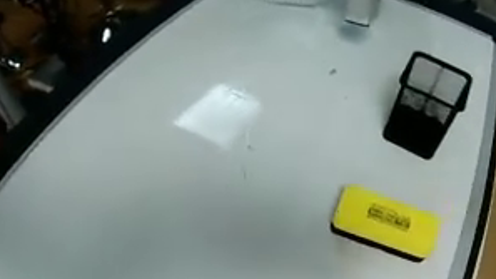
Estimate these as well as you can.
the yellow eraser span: 10.7 cm
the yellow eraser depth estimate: 35.4 cm
